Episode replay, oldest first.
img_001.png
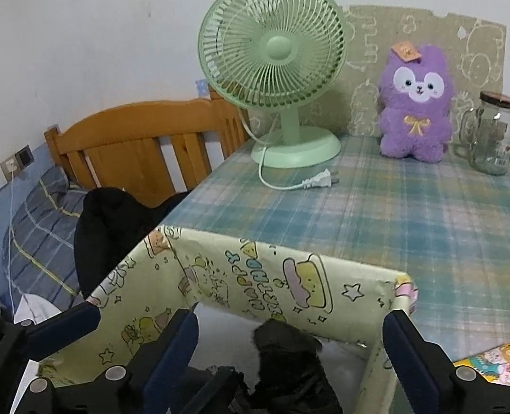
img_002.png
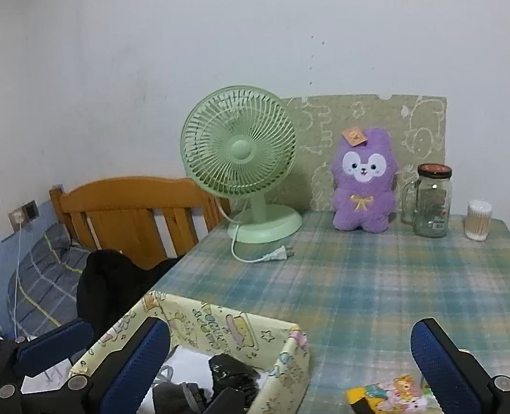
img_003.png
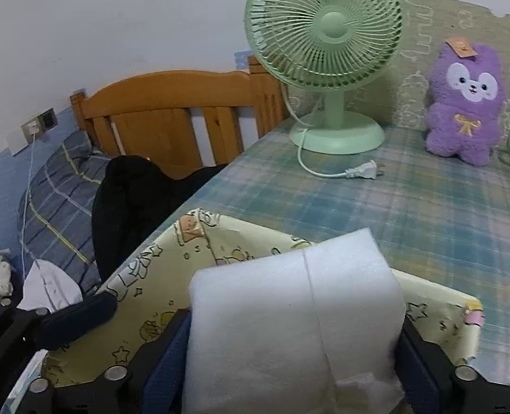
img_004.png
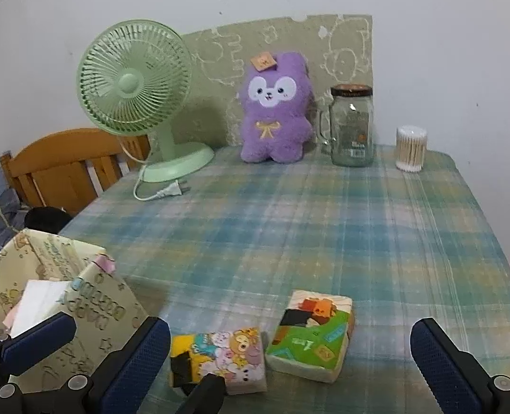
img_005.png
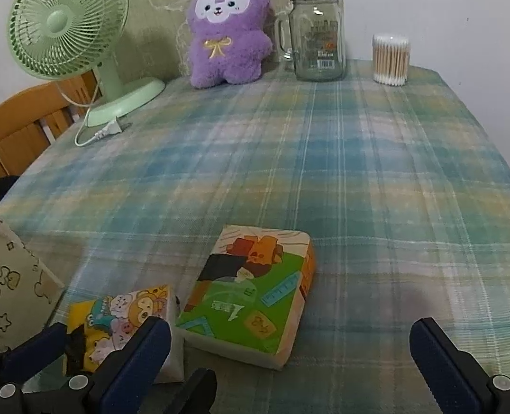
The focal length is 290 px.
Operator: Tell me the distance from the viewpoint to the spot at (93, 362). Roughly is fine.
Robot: roughly 5 in
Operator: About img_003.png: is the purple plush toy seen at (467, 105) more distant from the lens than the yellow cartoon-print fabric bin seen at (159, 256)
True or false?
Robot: true
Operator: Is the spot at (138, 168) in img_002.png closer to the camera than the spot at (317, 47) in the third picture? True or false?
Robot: false
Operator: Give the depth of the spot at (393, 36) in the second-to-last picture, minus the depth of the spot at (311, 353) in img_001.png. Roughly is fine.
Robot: 11 in
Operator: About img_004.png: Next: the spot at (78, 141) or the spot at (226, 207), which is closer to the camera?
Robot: the spot at (226, 207)
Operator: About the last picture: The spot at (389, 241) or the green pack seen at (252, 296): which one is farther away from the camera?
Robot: the spot at (389, 241)
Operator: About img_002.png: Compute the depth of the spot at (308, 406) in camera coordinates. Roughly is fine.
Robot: roughly 10 in
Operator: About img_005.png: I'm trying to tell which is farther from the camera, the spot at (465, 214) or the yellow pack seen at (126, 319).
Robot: the spot at (465, 214)
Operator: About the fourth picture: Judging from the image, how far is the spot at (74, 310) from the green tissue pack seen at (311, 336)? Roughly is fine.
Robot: roughly 7 in
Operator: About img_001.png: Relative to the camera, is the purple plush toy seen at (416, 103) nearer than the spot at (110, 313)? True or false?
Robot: false
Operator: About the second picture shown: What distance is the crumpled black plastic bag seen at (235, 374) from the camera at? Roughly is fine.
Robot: roughly 10 in
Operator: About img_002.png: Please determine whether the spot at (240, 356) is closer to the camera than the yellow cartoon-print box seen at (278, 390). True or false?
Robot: false
